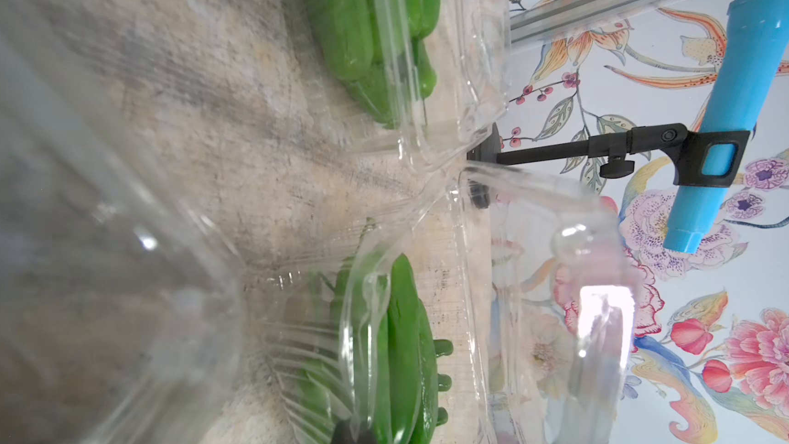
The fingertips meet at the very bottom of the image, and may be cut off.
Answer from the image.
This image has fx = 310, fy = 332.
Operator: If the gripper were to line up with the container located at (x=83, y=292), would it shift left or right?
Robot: left
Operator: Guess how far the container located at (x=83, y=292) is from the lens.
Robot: 8.2 centimetres
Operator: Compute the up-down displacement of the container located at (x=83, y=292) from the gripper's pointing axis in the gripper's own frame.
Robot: up: 4.5 centimetres
